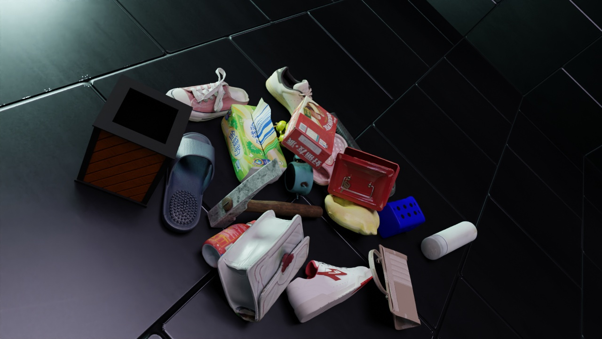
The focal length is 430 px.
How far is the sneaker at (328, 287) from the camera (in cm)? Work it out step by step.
Edges: (294, 311), (370, 269)
Physical span across the line of sight ~ 19.4 cm
Span in pixels = sqrt((370 - 294)**2 + (311 - 269)**2) = 87 px
Distance from the camera = focal length * physical span / span in pixels = 430 * 19.4 / 87 = 95.9 cm
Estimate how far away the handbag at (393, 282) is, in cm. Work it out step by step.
Edges: (380, 244), (398, 330)
Physical span across the line of sight ~ 20.3 cm
Span in pixels = sqrt((398 - 380)**2 + (330 - 244)**2) = 88 px
Distance from the camera = focal length * physical span / span in pixels = 430 * 20.3 / 88 = 99.2 cm
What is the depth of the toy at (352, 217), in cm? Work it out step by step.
Edges: (324, 206), (378, 226)
Physical span across the line of sight ~ 15.1 cm
Span in pixels = sqrt((378 - 324)**2 + (226 - 206)**2) = 58 px
Distance from the camera = focal length * physical span / span in pixels = 430 * 15.1 / 58 = 111.9 cm
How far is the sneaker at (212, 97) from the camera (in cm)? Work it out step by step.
Edges: (166, 94), (248, 100)
Physical span across the line of sight ~ 20.7 cm
Span in pixels = sqrt((248 - 166)**2 + (100 - 94)**2) = 82 px
Distance from the camera = focal length * physical span / span in pixels = 430 * 20.7 / 82 = 108.5 cm
